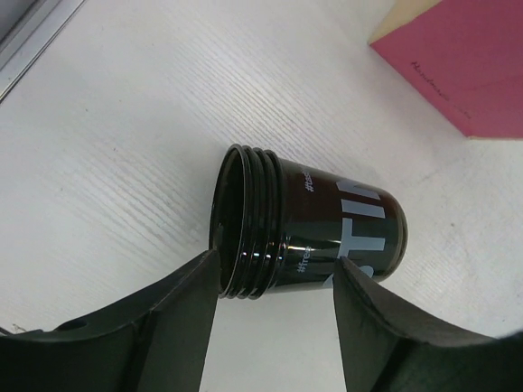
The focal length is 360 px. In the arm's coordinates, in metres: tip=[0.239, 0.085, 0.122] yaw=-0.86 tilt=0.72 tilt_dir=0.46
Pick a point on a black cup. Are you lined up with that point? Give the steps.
Black cup: pixel (316, 226)
Going straight down, the gripper lands at: (267, 247)
Error right in the picture ~ 0.026 m
Error up in the picture ~ 0.008 m
Picture right, in the arm's axes = (cos(yaw), sin(yaw)) = (cos(-0.86), sin(-0.86)) = (0.652, -0.758)
Picture up, in the arm's axes = (-sin(yaw), cos(yaw)) = (0.758, 0.652)
Move = error right * picture right + error up * picture up = 0.026 * (0.652, -0.758) + 0.008 * (0.758, 0.652) = (0.023, -0.014) m
Goal = tip + move = (0.239, 0.085) + (0.023, -0.014) = (0.262, 0.071) m
Length of the move = sqrt(0.023**2 + (-0.014)**2) = 0.027 m
Lined up (within 0.02 m)? 0.027 >= 0.02, so no
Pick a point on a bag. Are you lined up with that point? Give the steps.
Bag: pixel (489, 63)
Going straight down, the gripper lands at: (267, 247)
Error right in the picture ~ 0.117 m
Error up in the picture ~ 0.092 m
Picture right, in the arm's axes = (cos(yaw), sin(yaw)) = (cos(-0.86), sin(-0.86)) = (0.652, -0.758)
Picture up, in the arm's axes = (-sin(yaw), cos(yaw)) = (0.758, 0.652)
Move = error right * picture right + error up * picture up = 0.117 * (0.652, -0.758) + 0.092 * (0.758, 0.652) = (0.146, -0.029) m
Goal = tip + move = (0.239, 0.085) + (0.146, -0.029) = (0.385, 0.056) m
Length of the move = sqrt(0.146**2 + (-0.029)**2) = 0.149 m
Lined up (within 0.02 m)? 0.149 >= 0.02, so no
